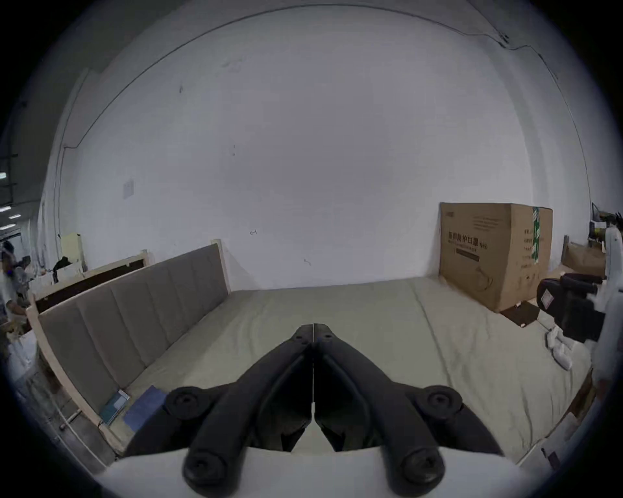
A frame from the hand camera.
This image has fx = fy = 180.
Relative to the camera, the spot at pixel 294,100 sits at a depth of 0.950 m.
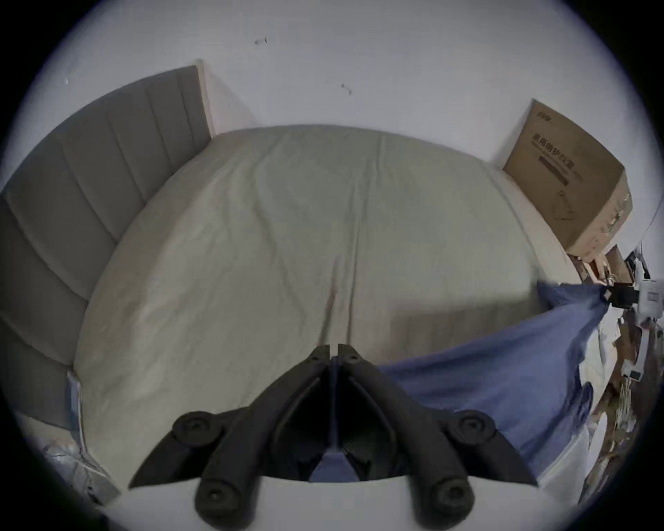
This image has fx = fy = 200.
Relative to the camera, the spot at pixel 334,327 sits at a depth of 0.234 m.
